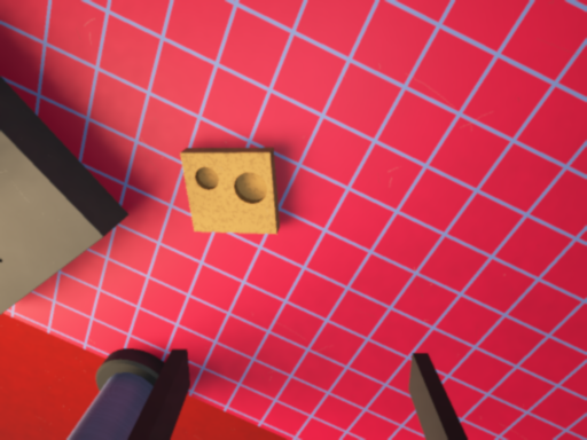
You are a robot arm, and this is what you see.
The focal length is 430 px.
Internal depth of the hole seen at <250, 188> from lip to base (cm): 0.8 cm
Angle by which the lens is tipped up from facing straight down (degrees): 29 degrees
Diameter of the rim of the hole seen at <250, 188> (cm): 2.8 cm
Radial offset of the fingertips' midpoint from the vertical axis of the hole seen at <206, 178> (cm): 11.3 cm
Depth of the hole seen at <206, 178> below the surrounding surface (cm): 0.7 cm
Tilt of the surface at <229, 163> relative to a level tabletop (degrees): 0 degrees
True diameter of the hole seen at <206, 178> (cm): 2.0 cm
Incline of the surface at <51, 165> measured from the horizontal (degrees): 90 degrees
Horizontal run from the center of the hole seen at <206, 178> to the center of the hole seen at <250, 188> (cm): 3.7 cm
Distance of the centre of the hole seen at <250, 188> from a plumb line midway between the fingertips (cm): 8.1 cm
